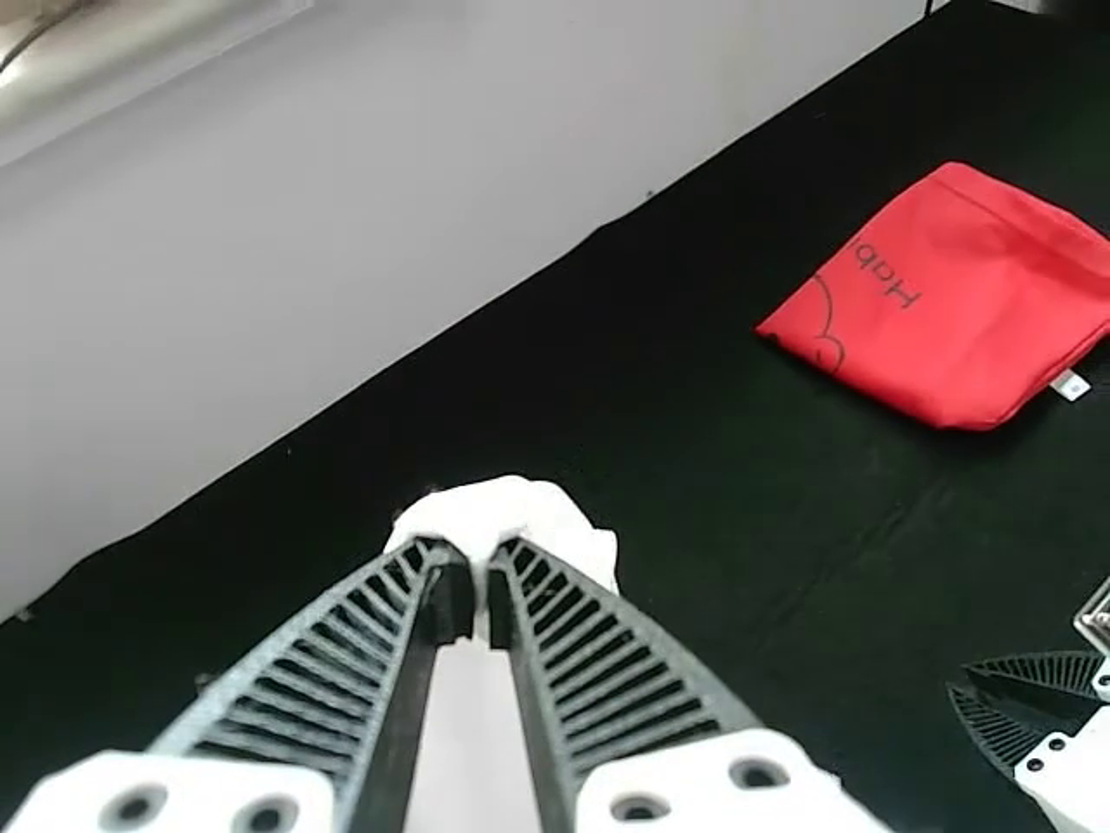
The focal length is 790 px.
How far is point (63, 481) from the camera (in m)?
0.53
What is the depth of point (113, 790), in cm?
7.0
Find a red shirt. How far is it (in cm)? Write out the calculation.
Position in the image: (946, 313)
Endpoints: (852, 237), (1072, 365)
Size in the image = √((1072 − 852)² + (365 − 237)²) = 255 px
True size ≈ 17.2 cm
Distance = focal length × true size / size in the image = 790 × 17.2 / 255 = 53.3 cm
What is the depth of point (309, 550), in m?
0.53
